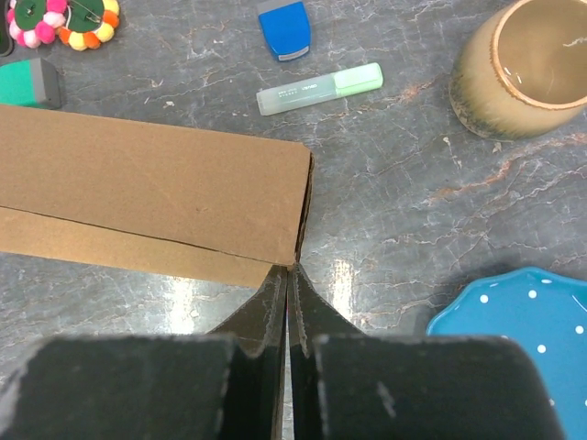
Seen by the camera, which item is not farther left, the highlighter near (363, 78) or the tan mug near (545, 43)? the tan mug
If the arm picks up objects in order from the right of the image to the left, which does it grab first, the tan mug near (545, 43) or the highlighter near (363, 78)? the tan mug
